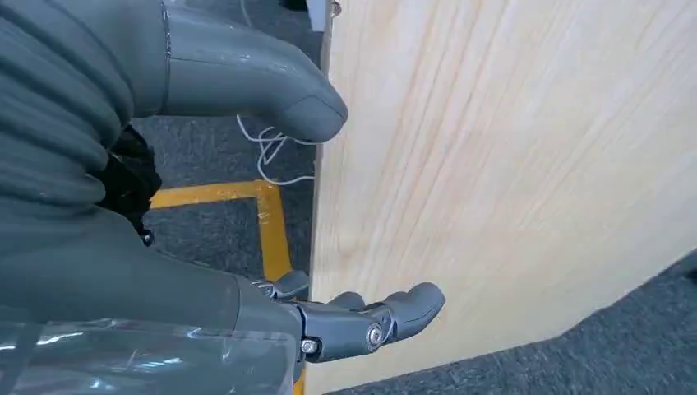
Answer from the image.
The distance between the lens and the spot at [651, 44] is 21.3 centimetres.
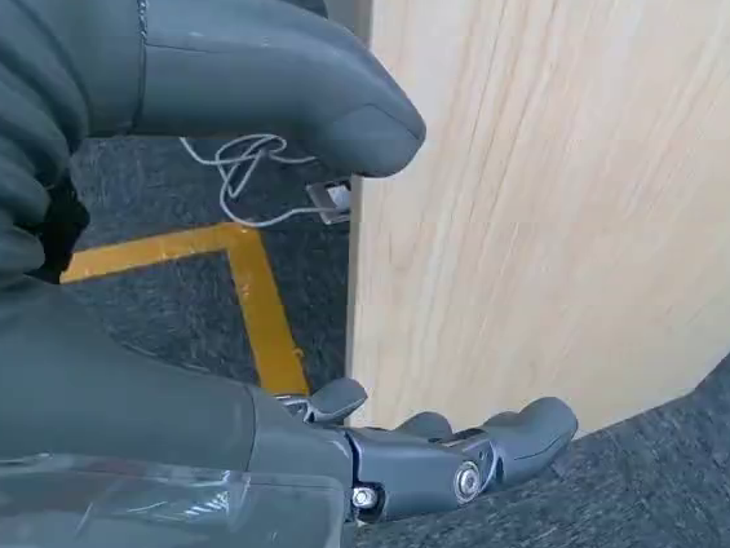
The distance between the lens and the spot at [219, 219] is 106.1 centimetres.
